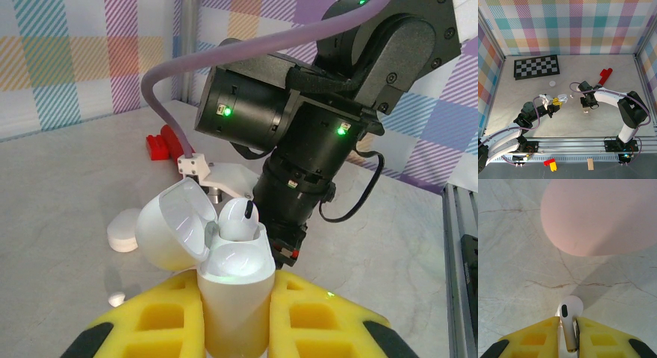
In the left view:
1. I'd like to know which is nearer the camera: the white disc seen at column 122, row 231 or the open charging case seen at column 229, row 277.
open charging case
2. How far from the camera would you say the lid seen at column 175, row 224 is, in centimeters? Number only.
7.2
3. How far is the lid seen at column 175, row 224 away from the point at column 456, row 123, in centimeters? Number only.
71.4
4. Is the point at column 71, row 244 further away from the camera than the point at column 456, row 123? Reply YES or NO.
NO.
5. Which one is deeper in the image, the point at column 364, row 164 or the point at column 277, row 100?
point at column 364, row 164
